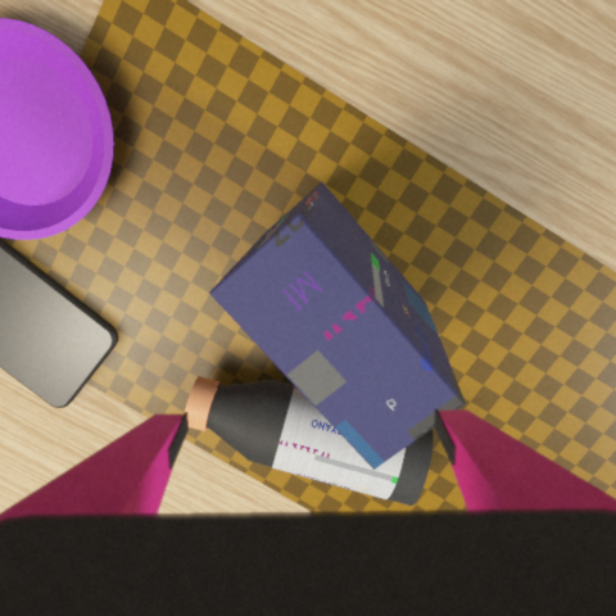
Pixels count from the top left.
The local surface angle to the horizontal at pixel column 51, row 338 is 0°.
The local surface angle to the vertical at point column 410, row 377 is 90°.
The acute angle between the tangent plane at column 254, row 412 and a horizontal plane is 41°.
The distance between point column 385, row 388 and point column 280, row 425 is 0.125 meters.
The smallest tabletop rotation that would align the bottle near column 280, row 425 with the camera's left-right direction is 15°.
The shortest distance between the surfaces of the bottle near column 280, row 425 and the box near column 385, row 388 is 0.029 meters.
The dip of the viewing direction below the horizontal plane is 73°.
